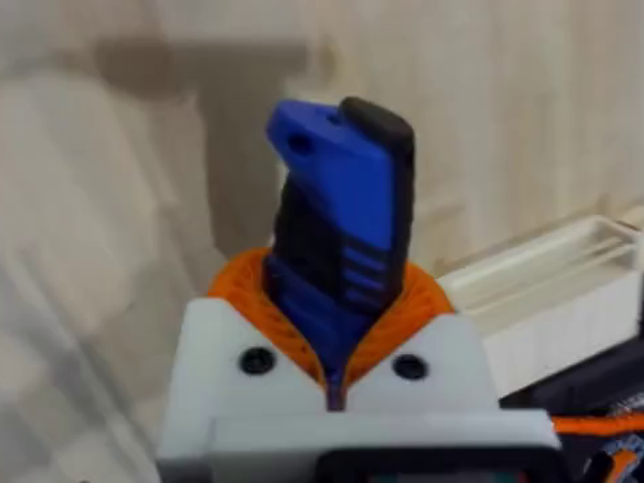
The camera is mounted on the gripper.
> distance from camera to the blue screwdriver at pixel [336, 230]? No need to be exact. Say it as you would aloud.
Fifteen centimetres
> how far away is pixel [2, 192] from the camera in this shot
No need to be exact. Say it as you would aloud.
Twenty-nine centimetres
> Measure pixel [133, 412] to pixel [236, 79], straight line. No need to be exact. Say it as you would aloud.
Twenty-six centimetres
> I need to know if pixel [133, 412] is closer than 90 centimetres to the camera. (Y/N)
Y
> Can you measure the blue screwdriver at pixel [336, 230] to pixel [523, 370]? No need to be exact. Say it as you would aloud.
Thirty-five centimetres
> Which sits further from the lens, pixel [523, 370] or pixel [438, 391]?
Pixel [523, 370]
